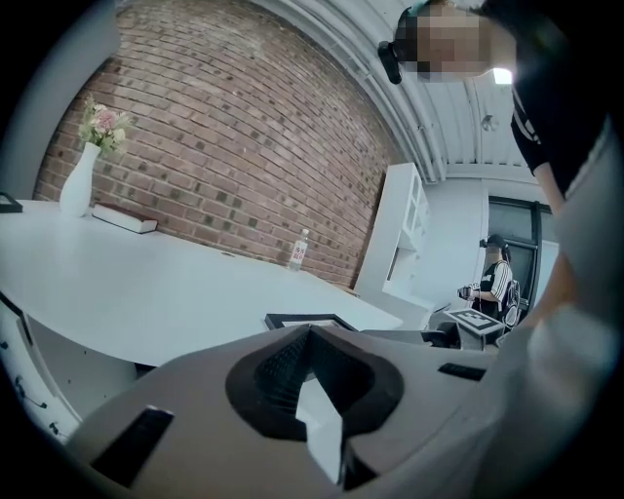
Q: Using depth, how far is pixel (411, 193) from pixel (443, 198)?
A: 148.9 cm
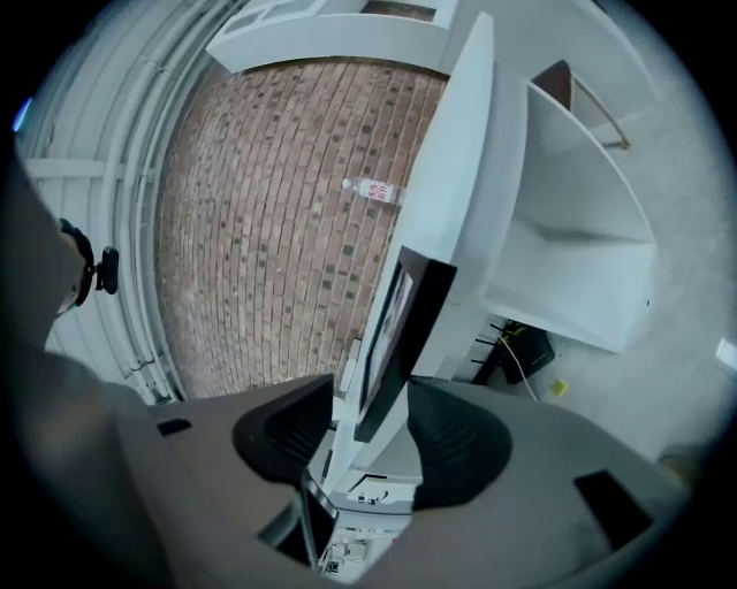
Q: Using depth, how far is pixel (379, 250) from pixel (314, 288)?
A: 34.8 cm
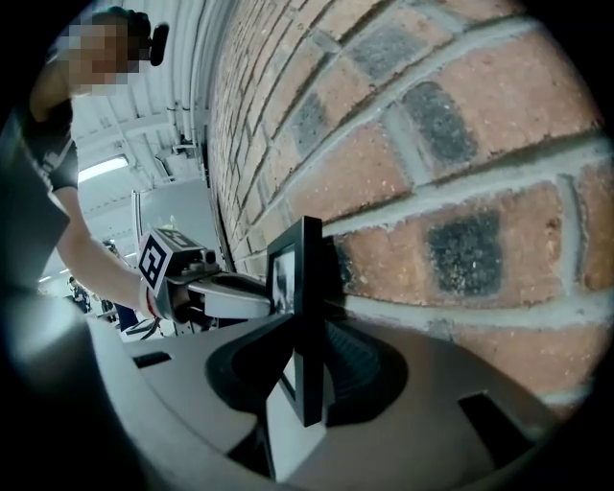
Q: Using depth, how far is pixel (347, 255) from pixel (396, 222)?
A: 4.2 cm
